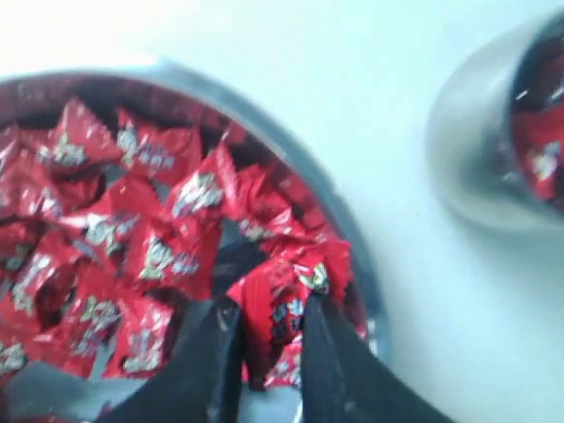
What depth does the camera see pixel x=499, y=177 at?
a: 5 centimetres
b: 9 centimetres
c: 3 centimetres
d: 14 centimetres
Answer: d: 14 centimetres
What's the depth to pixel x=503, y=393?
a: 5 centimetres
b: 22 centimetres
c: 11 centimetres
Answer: b: 22 centimetres
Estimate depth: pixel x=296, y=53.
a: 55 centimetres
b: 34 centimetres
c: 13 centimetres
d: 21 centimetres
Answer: d: 21 centimetres
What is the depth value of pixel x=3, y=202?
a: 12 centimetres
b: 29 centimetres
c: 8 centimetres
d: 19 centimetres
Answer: d: 19 centimetres
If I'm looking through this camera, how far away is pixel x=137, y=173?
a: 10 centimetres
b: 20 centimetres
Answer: b: 20 centimetres
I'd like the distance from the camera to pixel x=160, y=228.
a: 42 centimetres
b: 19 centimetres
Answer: b: 19 centimetres
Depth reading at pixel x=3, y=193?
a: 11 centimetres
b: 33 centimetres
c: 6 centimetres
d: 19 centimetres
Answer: d: 19 centimetres
